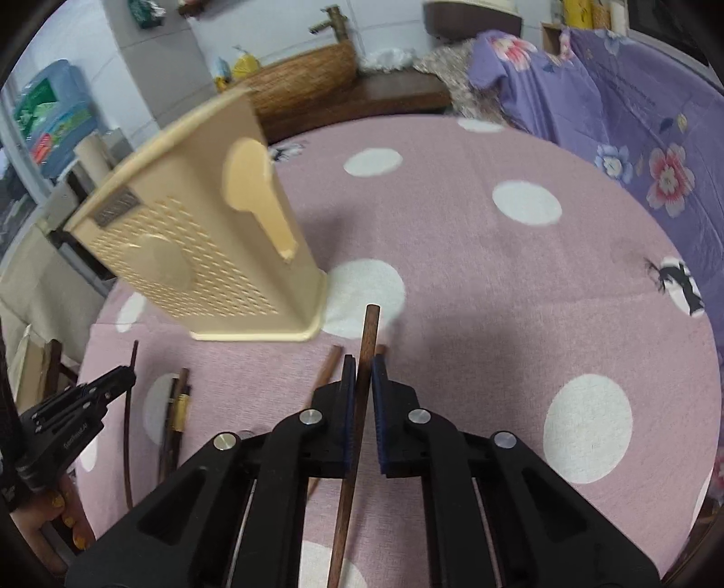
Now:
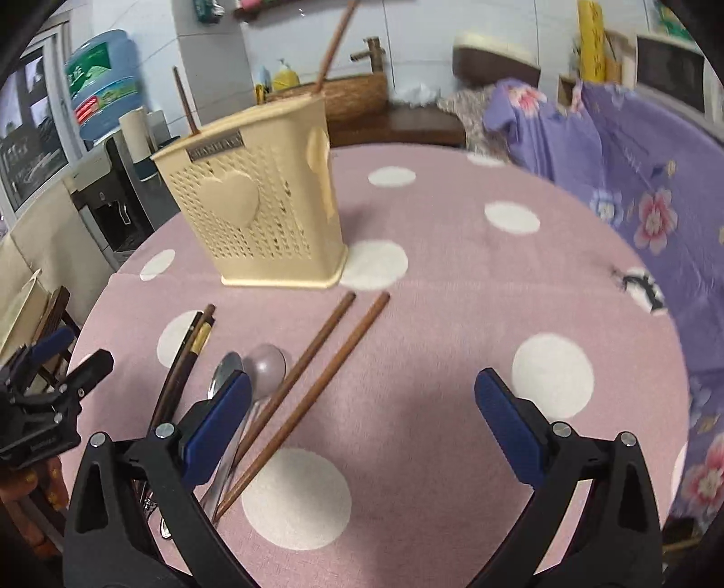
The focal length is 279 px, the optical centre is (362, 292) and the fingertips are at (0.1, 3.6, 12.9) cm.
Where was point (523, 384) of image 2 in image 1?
[555, 449]
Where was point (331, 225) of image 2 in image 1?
[296, 259]
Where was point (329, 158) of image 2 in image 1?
[274, 172]
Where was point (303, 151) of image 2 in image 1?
[219, 189]
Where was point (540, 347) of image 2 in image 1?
[576, 396]
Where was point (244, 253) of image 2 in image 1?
[202, 312]
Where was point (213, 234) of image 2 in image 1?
[161, 296]
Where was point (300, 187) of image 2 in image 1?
[229, 237]
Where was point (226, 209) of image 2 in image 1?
[159, 273]
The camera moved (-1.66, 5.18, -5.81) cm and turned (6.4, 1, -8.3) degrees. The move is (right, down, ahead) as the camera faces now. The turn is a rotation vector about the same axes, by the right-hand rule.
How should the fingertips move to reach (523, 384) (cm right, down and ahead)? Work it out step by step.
In image 1: (555, 449)
Lens distortion: too large to triangulate
Estimated depth ≈ 15.8 cm
Right of the camera ≈ 10.8 cm
Down from the camera ≈ 6.2 cm
From the fingertips = (right, down, depth) - fingertips = (10.8, 6.2, 15.8) - (0.1, 3.6, 12.9) = (10.7, 2.6, 2.9) cm
Between the fingers? no
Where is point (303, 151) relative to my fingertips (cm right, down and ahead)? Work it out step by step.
In image 1: (219, 189)
Lens distortion: too large to triangulate
Estimated depth ≈ 15.9 cm
Right of the camera ≈ -3.8 cm
Down from the camera ≈ -9.0 cm
From the fingertips = (right, down, depth) - fingertips = (-3.8, -9.0, 15.9) - (0.1, 3.6, 12.9) = (-3.9, -12.6, 3.0) cm
Between the fingers? no
